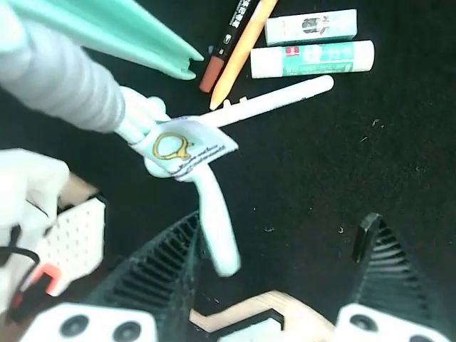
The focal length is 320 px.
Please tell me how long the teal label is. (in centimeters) 5.0 centimetres
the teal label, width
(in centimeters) 1.9 centimetres
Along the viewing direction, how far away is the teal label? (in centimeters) 23.1 centimetres
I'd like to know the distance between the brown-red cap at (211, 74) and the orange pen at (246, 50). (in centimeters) 3.1 centimetres
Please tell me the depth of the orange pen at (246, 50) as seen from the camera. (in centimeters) 23.9 centimetres
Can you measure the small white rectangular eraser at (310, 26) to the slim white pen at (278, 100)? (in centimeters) 5.7 centimetres
